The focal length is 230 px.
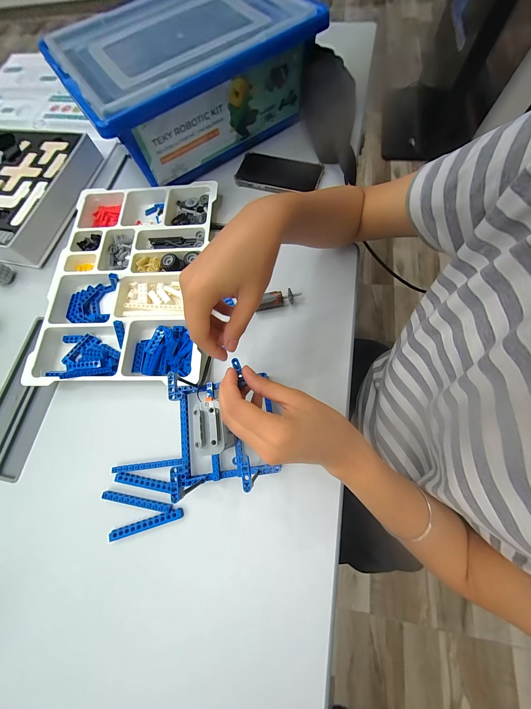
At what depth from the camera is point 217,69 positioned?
34.2cm

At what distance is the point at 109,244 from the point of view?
41.7 centimetres

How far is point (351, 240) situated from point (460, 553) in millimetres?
416

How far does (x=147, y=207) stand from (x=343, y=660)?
4.286 ft

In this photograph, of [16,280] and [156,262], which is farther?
[16,280]

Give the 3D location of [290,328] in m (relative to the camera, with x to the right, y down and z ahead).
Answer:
(0.039, -0.041, 0.367)

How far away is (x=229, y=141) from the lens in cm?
44.9

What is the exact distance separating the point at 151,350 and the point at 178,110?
0.369 meters

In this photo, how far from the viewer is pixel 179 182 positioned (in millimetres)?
435

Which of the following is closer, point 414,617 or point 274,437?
point 274,437

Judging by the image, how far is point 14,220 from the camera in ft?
1.360

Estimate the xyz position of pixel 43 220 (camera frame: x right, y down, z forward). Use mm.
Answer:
(-405, -245, 426)

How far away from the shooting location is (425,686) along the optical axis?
26.58 inches

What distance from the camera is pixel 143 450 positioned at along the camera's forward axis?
33.5 centimetres

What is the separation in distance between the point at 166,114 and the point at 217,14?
0.844 feet

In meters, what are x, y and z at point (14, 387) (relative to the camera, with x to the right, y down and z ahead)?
(-0.405, 0.054, 0.376)

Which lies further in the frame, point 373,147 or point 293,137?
point 373,147

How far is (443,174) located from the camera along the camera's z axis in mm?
235

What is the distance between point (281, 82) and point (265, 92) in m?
0.031

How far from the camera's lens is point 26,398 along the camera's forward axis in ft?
1.214

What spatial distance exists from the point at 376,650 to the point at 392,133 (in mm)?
2314

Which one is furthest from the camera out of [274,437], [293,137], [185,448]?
[293,137]

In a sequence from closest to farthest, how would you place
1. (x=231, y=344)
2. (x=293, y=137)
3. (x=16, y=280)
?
1. (x=231, y=344)
2. (x=16, y=280)
3. (x=293, y=137)
